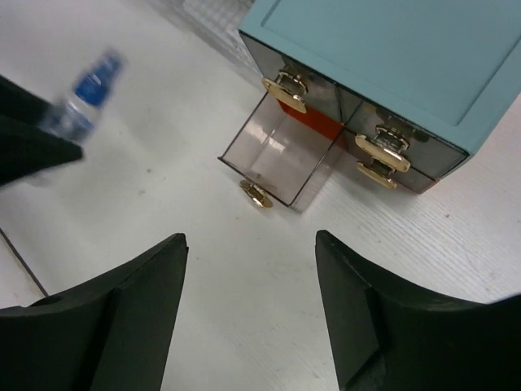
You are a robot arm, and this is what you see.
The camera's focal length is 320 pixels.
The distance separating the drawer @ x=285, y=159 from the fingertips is 20.5 centimeters.
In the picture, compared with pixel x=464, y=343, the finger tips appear higher.
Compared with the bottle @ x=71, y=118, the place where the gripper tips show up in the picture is lower.
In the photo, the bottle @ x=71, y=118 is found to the left of the gripper.
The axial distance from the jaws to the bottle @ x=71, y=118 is 12.5 centimeters.
